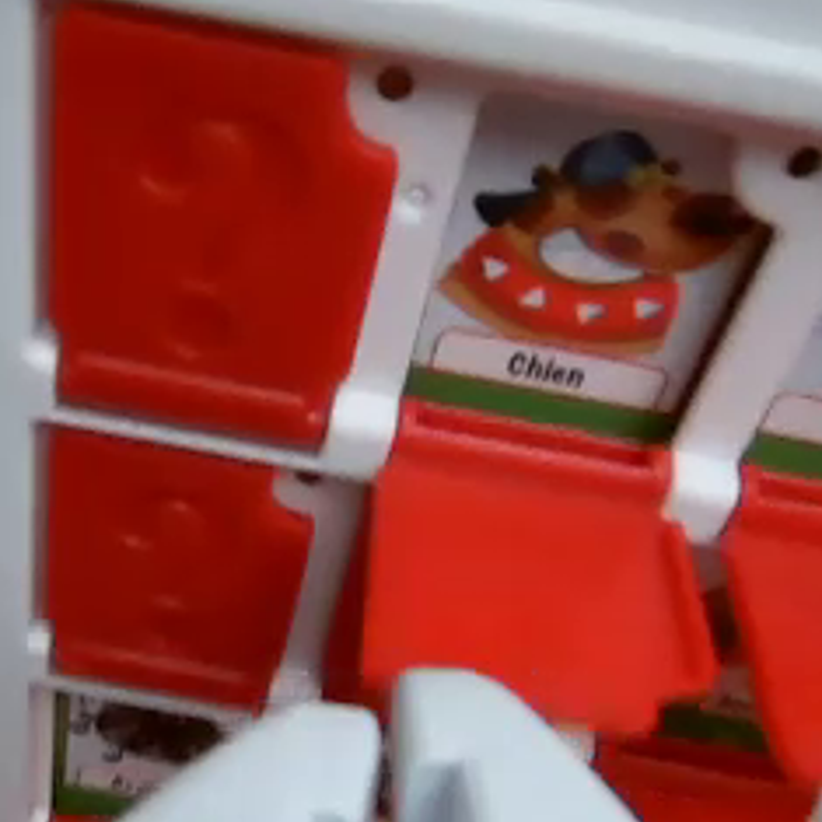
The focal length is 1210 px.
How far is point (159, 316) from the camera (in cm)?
10.5
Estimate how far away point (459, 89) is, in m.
0.09
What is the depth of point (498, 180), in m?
0.10
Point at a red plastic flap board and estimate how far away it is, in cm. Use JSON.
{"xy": [218, 183], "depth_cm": 9.5}
